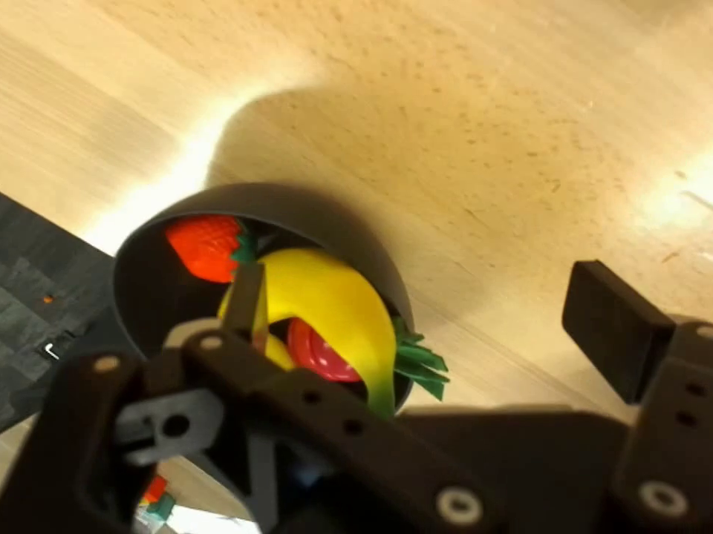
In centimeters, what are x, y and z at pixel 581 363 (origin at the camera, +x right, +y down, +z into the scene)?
(12.6, 5.4, 31.2)

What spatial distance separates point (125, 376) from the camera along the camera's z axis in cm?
9.8

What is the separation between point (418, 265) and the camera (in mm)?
304

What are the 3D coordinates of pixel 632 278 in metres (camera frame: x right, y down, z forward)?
(0.134, 0.006, 0.273)

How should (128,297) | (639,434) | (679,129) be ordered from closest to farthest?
(639,434) < (679,129) < (128,297)

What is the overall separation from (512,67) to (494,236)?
0.08 metres

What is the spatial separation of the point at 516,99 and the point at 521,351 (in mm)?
147

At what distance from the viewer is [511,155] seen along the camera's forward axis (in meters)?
0.25

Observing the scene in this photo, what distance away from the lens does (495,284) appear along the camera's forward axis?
0.30 m

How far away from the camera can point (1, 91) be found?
315mm

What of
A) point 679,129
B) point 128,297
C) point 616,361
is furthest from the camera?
point 128,297

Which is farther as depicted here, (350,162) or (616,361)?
(350,162)

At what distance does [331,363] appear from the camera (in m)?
0.29

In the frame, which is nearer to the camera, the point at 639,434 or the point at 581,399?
the point at 639,434

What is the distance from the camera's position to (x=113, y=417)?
0.09 metres

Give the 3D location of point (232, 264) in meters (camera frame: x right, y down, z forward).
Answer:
(-0.065, -0.001, 0.283)

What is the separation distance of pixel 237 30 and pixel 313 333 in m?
0.15

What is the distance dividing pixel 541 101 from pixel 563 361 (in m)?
0.15

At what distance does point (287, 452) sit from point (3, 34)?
31.5 cm

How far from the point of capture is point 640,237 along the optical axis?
26.0 centimetres

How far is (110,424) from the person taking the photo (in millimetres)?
90

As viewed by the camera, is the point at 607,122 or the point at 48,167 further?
the point at 48,167
